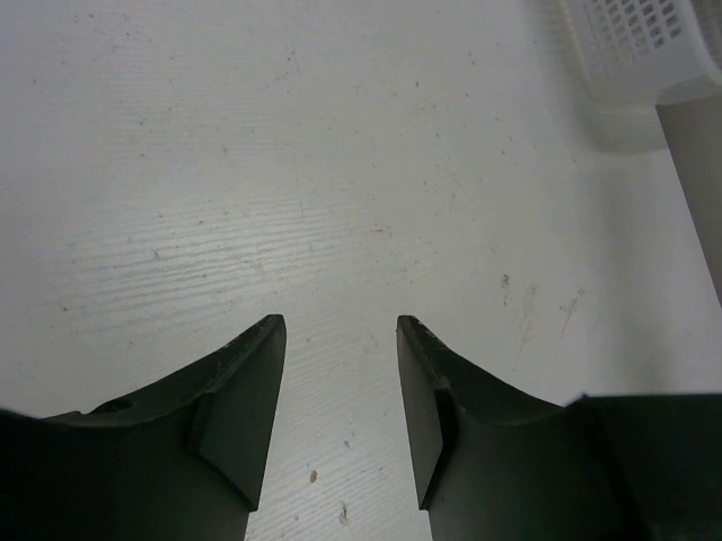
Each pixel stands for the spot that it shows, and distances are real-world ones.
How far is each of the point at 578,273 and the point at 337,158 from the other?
24.8cm

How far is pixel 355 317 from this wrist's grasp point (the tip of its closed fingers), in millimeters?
108

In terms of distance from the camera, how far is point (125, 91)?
0.212 meters

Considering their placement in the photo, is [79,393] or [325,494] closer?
[79,393]

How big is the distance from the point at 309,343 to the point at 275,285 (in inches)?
1.42

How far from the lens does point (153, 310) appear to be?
0.660 feet

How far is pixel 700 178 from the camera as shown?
566 mm

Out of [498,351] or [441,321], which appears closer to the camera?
[441,321]

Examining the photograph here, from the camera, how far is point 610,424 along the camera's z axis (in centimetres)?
3.3

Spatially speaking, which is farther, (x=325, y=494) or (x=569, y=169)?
(x=569, y=169)

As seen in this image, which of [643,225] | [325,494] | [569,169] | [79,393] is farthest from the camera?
[643,225]

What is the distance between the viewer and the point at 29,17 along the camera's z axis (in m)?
0.197

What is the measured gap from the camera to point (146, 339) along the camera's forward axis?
197 millimetres

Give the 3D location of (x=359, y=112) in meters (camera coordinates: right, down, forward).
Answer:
(0.004, -0.108, 0.288)

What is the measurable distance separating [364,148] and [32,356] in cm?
21.0

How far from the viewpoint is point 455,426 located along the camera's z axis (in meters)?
0.068

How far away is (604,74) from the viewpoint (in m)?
0.440

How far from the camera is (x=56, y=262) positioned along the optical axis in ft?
0.606

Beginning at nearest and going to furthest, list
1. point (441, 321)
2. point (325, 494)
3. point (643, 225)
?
point (325, 494)
point (441, 321)
point (643, 225)

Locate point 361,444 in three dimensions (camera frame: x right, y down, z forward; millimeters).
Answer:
(5, 93, 244)

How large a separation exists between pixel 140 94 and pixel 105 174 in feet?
0.153

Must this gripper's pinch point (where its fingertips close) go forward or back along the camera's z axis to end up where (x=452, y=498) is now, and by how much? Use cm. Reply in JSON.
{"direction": "back", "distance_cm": 7.6}

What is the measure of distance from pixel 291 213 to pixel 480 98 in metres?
0.210

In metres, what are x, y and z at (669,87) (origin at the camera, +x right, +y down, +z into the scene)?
(0.301, -0.180, 0.413)

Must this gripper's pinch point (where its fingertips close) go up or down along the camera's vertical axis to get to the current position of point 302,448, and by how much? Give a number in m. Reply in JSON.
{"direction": "down", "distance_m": 0.072}

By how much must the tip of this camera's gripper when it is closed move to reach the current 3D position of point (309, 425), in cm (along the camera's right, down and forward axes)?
(-1.8, 6.1, 8.0)

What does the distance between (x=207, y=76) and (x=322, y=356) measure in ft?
0.540
